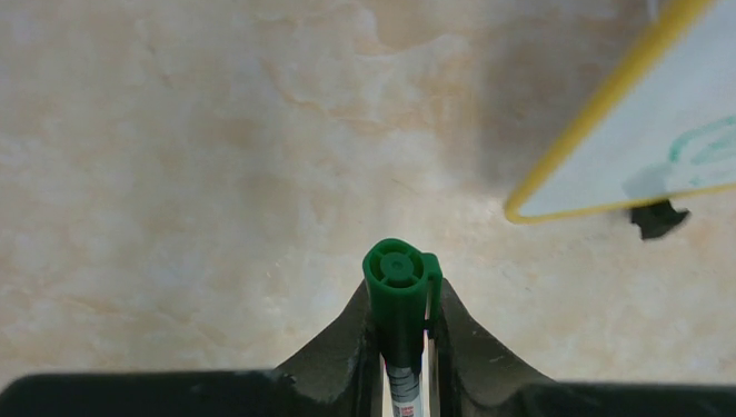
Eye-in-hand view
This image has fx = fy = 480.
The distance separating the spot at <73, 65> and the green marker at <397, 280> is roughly 202 millimetres.
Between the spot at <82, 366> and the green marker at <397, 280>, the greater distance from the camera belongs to the spot at <82, 366>.
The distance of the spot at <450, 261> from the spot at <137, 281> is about 167 millimetres.
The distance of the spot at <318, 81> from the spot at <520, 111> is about 108 millimetres.
